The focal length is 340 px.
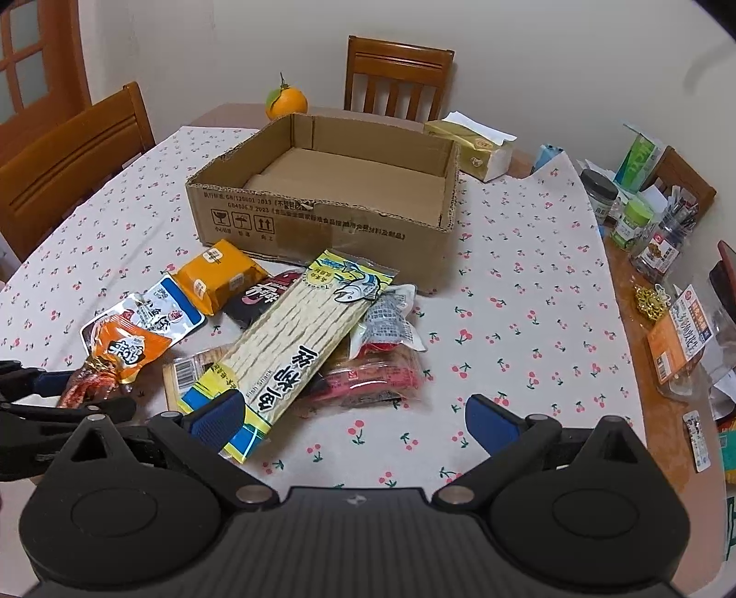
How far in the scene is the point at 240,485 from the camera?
2.29 inches

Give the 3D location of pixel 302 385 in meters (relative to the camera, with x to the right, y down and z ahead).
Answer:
(-0.034, 0.044, 0.211)

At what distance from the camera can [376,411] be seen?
9.66 inches

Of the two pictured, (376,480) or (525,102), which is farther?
(525,102)

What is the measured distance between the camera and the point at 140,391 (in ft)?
0.762

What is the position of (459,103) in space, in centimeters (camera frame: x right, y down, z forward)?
(39.6, -82.2, 110.3)

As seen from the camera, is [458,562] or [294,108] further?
[294,108]

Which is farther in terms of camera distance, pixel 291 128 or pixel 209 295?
pixel 291 128

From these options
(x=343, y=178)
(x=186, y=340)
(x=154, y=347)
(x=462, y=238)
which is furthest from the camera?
(x=343, y=178)

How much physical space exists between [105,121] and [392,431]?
709mm

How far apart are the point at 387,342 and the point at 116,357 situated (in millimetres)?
208

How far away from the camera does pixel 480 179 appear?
1.605 ft

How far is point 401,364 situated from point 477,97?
127.8 centimetres

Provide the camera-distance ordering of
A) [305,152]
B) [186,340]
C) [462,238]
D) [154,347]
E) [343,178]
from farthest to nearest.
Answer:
[305,152] > [343,178] > [462,238] > [186,340] > [154,347]

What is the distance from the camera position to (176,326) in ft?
0.883

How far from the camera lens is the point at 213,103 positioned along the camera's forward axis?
1.282m

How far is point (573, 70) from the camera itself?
84.3 cm

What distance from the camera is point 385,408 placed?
24.7cm

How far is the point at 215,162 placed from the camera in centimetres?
31.8

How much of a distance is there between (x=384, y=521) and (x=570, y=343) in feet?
1.077

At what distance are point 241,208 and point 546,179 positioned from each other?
1.564ft

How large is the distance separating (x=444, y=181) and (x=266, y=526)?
48.7cm

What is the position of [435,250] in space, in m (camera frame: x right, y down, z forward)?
(0.065, -0.054, 0.280)
